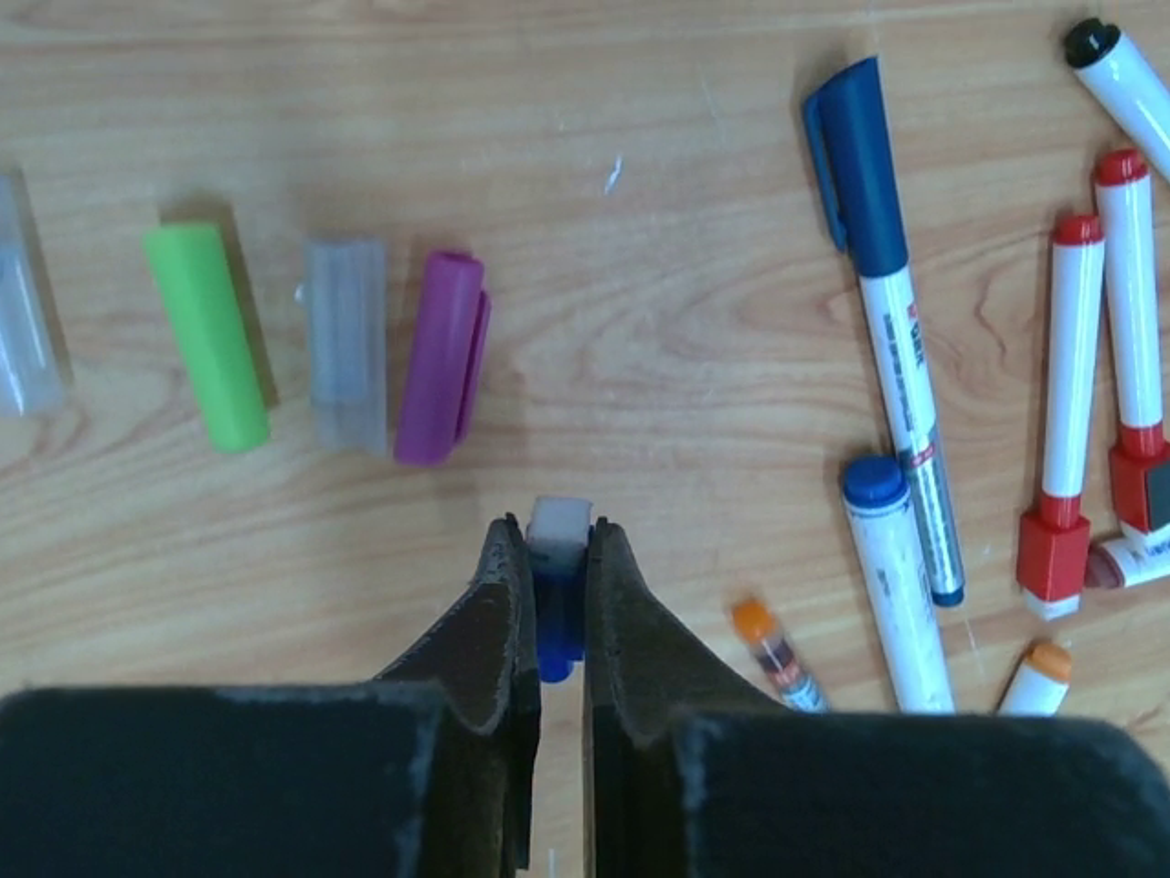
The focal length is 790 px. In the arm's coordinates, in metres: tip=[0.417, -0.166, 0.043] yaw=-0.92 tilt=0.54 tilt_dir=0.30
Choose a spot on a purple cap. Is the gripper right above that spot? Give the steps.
Purple cap: at (454, 300)
Where the gripper would land: (538, 472)
Gap right in the image ≈ -0.018 m
Gap up in the image ≈ 0.042 m
Image right, in the arm's axes = (cos(yaw), sin(yaw)) = (cos(-0.92), sin(-0.92)) = (0.606, -0.796)
Image up, in the arm's axes = (-sin(yaw), cos(yaw)) = (0.796, 0.606)
Move = gap right × image right + gap up × image up = -0.018 × (0.606, -0.796) + 0.042 × (0.796, 0.606) = (0.023, 0.040) m
New position = tip + move = (0.417, -0.166) + (0.023, 0.040) = (0.440, -0.126) m
Length of the move = √(0.023² + 0.040²) = 0.046 m
Lined up (within 0.02 m)? 0.046 ≥ 0.02, so no
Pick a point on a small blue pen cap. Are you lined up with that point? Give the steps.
Small blue pen cap: at (841, 110)
Where the gripper would land: (538, 472)
Gap right in the image ≈ 0.055 m
Gap up in the image ≈ 0.076 m
Image right, in the arm's axes = (cos(yaw), sin(yaw)) = (cos(-0.92), sin(-0.92)) = (0.606, -0.796)
Image up, in the arm's axes = (-sin(yaw), cos(yaw)) = (0.796, 0.606)
Move = gap right × image right + gap up × image up = 0.055 × (0.606, -0.796) + 0.076 × (0.796, 0.606) = (0.094, 0.002) m
New position = tip + move = (0.417, -0.166) + (0.094, 0.002) = (0.511, -0.164) m
Length of the move = √(0.094² + 0.002²) = 0.094 m
Lined up (within 0.02 m)? 0.094 ≥ 0.02, so no
